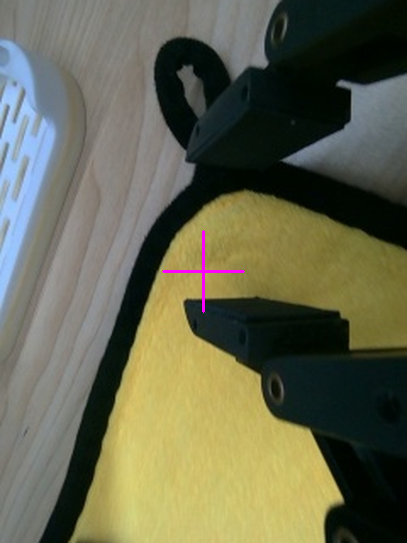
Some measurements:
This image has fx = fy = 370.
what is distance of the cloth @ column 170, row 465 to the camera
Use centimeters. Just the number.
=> 12.4
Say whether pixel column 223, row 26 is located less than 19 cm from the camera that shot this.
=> yes
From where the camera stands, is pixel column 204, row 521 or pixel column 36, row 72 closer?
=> pixel column 204, row 521
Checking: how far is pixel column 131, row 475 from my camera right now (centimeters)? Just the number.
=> 14.3
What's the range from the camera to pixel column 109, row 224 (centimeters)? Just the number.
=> 15.6
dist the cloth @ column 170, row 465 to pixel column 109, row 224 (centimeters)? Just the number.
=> 9.5
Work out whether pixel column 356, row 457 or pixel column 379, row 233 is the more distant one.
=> pixel column 379, row 233
